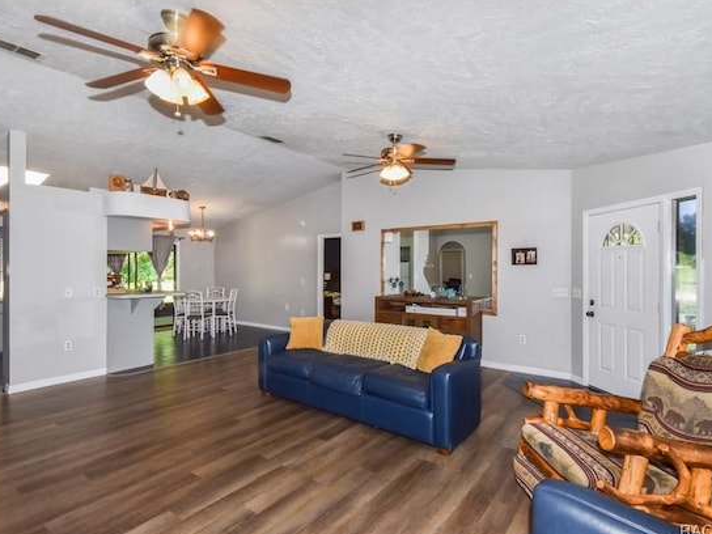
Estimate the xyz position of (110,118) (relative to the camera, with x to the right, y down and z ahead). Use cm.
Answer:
(-286, -173, 448)

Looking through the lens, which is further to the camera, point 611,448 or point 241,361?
point 241,361

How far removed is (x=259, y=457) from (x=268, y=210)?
6.97 m

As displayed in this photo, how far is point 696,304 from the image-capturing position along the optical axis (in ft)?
10.9

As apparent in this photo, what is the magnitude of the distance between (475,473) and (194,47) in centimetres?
318

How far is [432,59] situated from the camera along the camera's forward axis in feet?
7.79

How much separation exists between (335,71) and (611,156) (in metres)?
3.11

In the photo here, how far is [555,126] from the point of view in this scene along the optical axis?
3256 millimetres

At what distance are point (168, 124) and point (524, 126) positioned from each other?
162 inches

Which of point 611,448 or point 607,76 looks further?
point 607,76

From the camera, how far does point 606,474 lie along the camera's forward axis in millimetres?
1744

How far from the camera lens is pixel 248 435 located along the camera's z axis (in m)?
3.18

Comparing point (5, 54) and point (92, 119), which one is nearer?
point (5, 54)

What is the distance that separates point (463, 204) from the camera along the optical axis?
5.61 m

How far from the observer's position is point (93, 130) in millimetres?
4618

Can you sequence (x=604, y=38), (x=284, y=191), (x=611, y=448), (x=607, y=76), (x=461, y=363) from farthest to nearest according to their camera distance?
(x=284, y=191) → (x=461, y=363) → (x=607, y=76) → (x=604, y=38) → (x=611, y=448)

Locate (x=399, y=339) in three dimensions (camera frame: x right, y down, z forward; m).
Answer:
(0.42, 0.70, 3.66)

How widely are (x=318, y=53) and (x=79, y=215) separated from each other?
4.02 meters

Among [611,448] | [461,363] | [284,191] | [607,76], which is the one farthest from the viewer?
[284,191]

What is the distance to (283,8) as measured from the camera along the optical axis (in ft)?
6.81

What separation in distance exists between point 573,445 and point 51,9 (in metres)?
4.00

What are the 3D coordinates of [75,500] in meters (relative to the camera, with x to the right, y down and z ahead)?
(-1.68, 1.40, 2.29)

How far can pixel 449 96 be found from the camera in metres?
2.88
